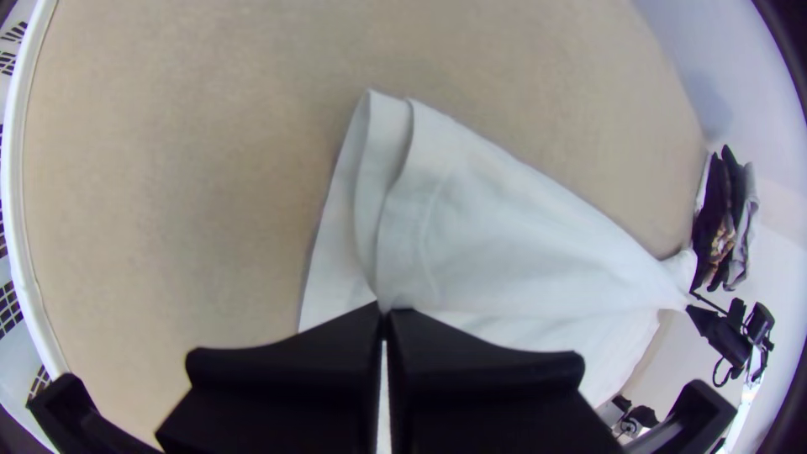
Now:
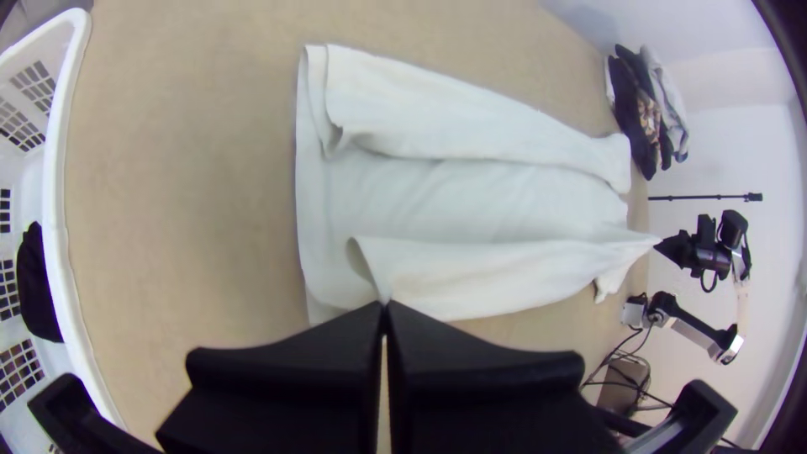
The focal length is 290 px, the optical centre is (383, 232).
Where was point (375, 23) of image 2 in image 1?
[502, 67]
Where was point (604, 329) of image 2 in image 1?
hidden
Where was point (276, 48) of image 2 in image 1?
[312, 85]
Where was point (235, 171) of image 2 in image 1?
[221, 296]
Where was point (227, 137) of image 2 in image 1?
[209, 245]
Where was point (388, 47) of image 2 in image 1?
[508, 121]
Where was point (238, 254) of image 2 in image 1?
hidden
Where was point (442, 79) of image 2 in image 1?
[559, 197]
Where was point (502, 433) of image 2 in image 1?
on the gripper
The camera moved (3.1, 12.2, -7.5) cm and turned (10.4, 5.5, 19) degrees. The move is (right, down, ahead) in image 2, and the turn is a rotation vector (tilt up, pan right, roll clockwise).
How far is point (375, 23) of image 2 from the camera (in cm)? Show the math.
Same point in image 1: (502, 67)
Lens distortion: too large to triangulate
Depth by eye ≈ 22.7 cm
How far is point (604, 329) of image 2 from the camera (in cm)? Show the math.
Same point in image 1: hidden, so can't triangulate
Depth by eye ≈ 46.0 cm
